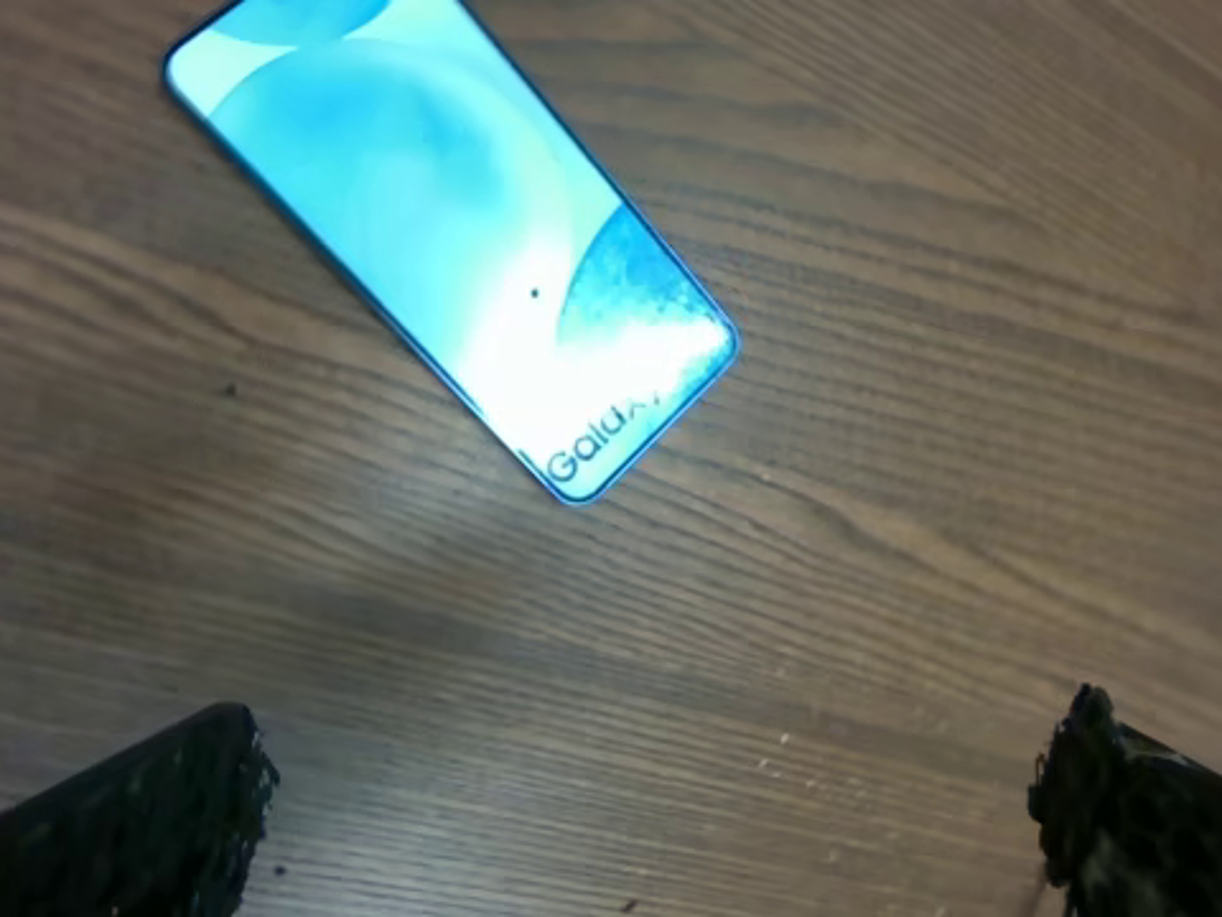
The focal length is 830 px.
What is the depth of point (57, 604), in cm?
20.4
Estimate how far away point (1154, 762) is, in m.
0.079
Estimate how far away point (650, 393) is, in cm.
24.6
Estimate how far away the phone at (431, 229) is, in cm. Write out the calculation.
Actual size ≈ 7.3 cm
Edge pixels: (363, 294), (554, 115)
Size in pixels = √((554 − 363)² + (294 − 115)²) = 262 px
Distance from the camera = focal length × actual size ÷ size in pixels = 830 × 7.3 ÷ 262 = 23.1 cm
